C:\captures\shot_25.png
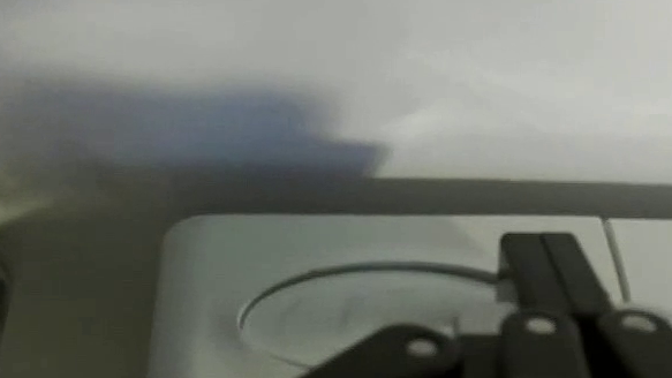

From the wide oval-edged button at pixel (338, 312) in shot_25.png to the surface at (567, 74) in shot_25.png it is 7 cm.
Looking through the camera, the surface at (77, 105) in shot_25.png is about 19 cm away.
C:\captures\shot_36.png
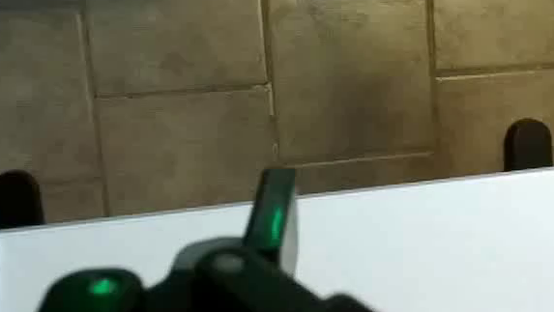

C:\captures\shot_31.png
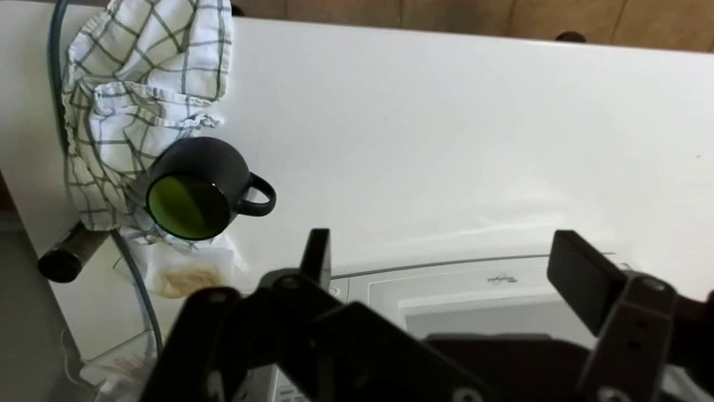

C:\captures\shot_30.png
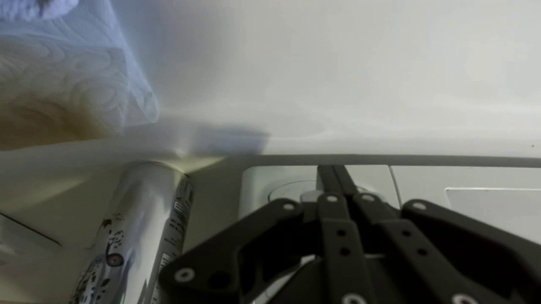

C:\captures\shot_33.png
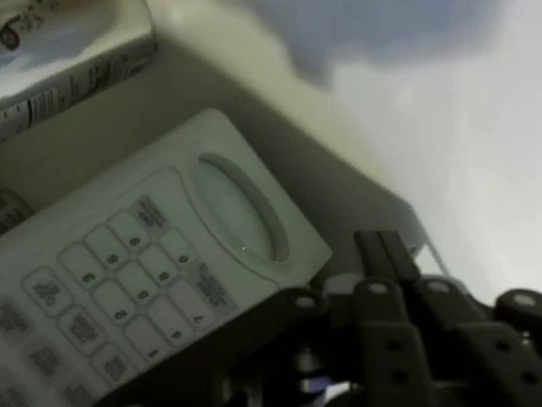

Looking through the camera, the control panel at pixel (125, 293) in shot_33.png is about 20 cm away.
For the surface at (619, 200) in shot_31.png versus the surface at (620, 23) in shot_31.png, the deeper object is the surface at (620, 23) in shot_31.png.
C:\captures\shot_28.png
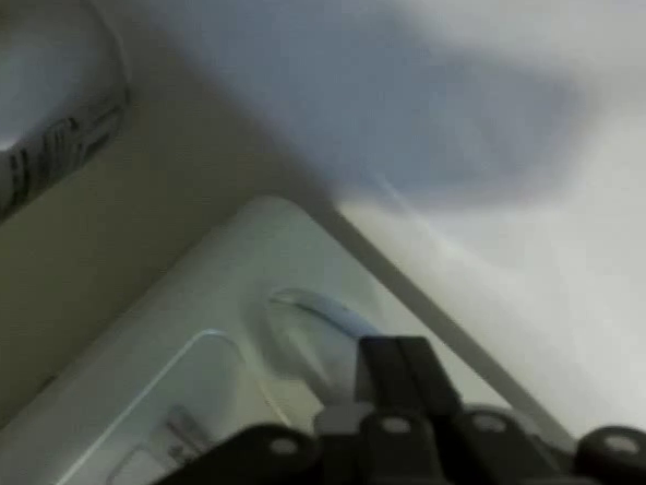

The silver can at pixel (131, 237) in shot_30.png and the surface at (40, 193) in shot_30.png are 14 cm apart.
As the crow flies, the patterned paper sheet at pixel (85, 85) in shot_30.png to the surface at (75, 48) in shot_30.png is 2 cm.
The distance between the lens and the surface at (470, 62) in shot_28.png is 18 cm.
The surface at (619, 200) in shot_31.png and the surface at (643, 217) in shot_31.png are 5 cm apart.
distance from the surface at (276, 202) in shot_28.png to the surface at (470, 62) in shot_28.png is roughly 6 cm
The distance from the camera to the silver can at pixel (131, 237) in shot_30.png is 18 cm.
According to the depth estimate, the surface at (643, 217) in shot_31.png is 59 cm from the camera.
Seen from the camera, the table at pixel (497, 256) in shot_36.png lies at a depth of 59 cm.
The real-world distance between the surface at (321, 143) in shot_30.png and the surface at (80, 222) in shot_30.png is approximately 24 cm.
